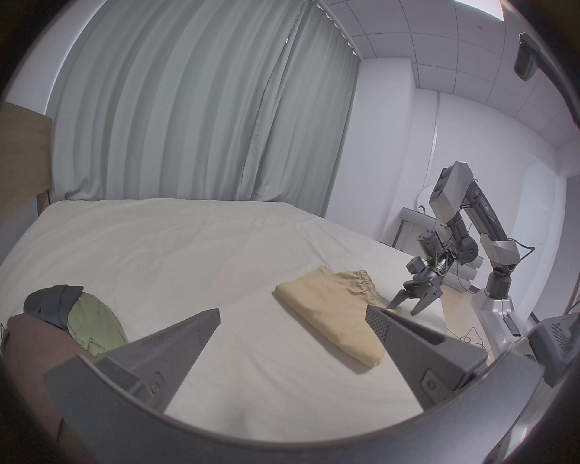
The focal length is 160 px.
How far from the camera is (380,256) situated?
769 millimetres

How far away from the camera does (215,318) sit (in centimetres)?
8.7

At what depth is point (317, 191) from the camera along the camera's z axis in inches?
79.26

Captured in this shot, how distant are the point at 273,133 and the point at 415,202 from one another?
7.404 ft

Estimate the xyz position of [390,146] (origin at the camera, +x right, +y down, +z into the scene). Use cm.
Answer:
(131.2, -111.9, 166.2)

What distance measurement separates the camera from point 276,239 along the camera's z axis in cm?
66.4

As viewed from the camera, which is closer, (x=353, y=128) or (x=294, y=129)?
(x=294, y=129)

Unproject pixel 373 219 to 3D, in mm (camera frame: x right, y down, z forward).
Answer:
(1121, -170, 1947)

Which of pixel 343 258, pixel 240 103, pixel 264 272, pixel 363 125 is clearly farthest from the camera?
pixel 363 125

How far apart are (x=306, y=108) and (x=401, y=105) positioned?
138.9 centimetres

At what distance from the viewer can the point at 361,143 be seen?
72.42 inches

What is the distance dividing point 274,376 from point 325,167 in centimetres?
207.5

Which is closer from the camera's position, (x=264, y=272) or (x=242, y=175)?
(x=264, y=272)

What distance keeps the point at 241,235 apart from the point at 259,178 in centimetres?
92.9

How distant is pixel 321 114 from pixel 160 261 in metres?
1.942

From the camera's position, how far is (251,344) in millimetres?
218

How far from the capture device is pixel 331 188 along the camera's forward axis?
2.124 m

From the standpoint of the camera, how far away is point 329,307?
1.008 ft

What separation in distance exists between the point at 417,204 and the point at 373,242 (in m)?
1.758

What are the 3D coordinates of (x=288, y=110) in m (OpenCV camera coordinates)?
(-0.008, -1.111, 1.211)

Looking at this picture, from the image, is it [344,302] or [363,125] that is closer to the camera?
[344,302]

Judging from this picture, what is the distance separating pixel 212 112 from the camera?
828mm

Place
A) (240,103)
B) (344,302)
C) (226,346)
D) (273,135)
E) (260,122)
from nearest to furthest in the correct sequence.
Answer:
(226,346) → (344,302) → (240,103) → (260,122) → (273,135)
